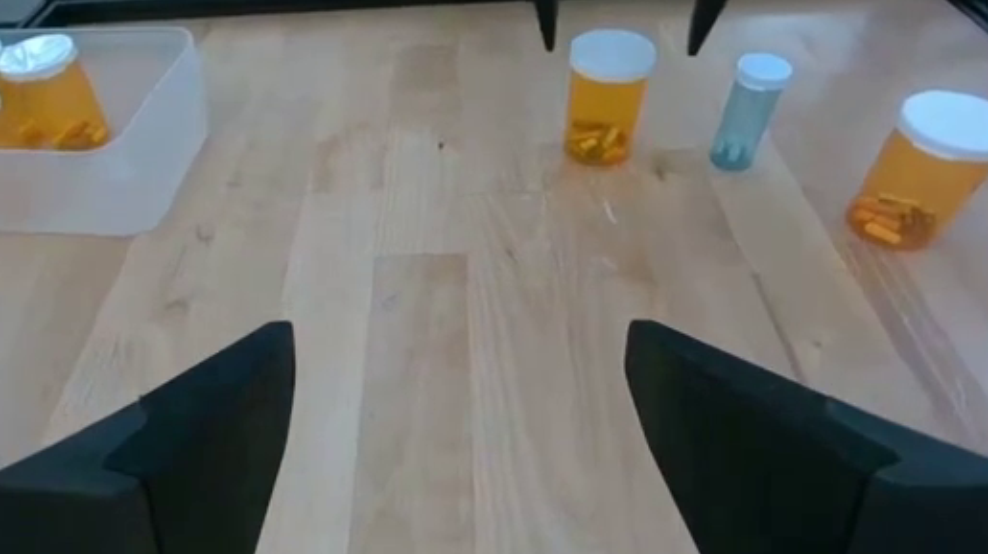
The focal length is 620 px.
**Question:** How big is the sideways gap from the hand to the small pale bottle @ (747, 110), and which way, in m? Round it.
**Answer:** 0.17 metres right

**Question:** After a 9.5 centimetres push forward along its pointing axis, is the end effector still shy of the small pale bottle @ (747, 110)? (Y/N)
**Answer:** Y

